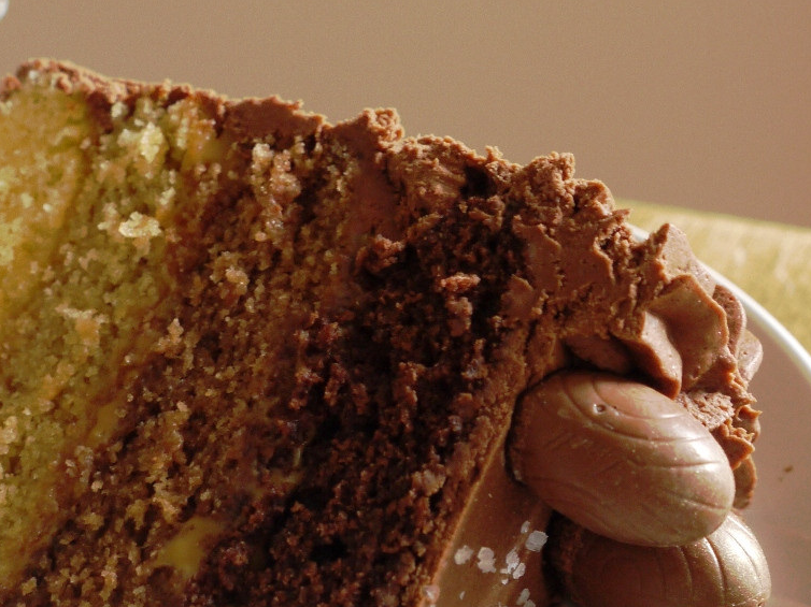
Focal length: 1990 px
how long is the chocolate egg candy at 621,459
2.7 cm.
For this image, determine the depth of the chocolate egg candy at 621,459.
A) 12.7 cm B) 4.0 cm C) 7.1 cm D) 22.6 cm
D)
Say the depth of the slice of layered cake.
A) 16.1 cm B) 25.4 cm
B)
